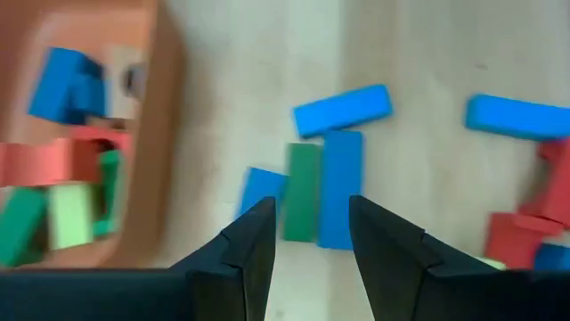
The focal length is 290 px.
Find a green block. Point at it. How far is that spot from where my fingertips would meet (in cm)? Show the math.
Where the fingertips would meet: pixel (314, 213), depth ~ 11.0 cm
Green block: pixel (301, 192), depth ~ 22.4 cm
Ahead = object depth - fingertip depth = 22.4 - 11.0 = 11.4 cm
Right of the fingertips ~ 0.1 cm
Down from the fingertips ~ 0.3 cm
Total distance = sqrt(ahead**2 + right**2 + down**2) = sqrt(11.4**2 + 0.1**2 + 0.3**2) = 11.4 cm
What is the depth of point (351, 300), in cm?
22.1
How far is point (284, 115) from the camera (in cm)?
24.8
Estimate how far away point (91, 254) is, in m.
0.239
